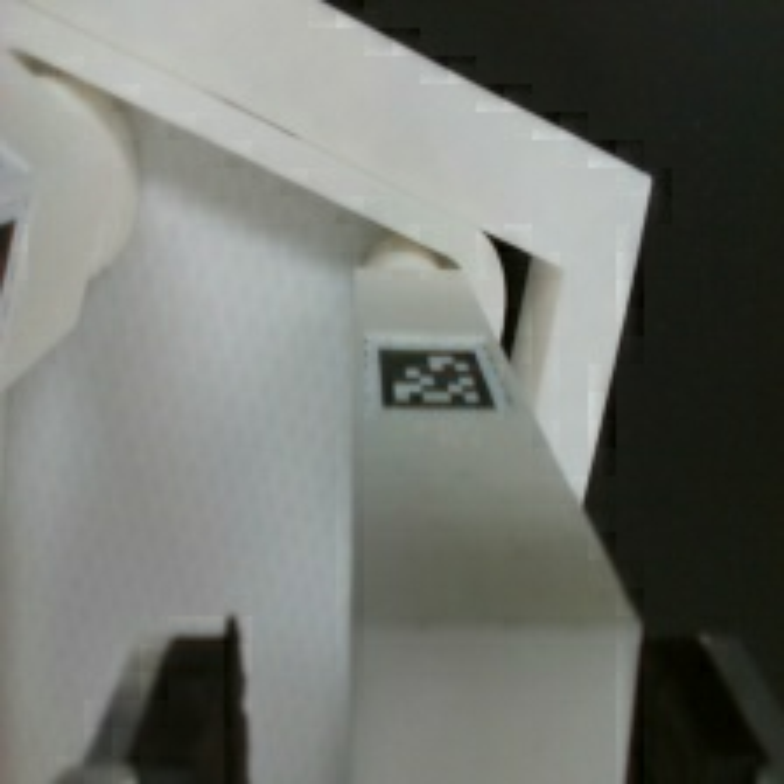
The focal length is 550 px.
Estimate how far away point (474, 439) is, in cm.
8.7
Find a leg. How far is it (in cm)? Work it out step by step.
Location: (421, 526)
Edge pixels: (358, 515), (585, 519)
Apparent span = sqrt((585 - 358)^2 + (519 - 515)^2) = 227 px
Physical span ≈ 3.0 cm
Distance from the camera = focal length * physical span / apparent span = 550 * 3.0 / 227 = 7.3 cm
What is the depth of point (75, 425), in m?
0.18
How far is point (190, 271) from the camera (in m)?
0.18
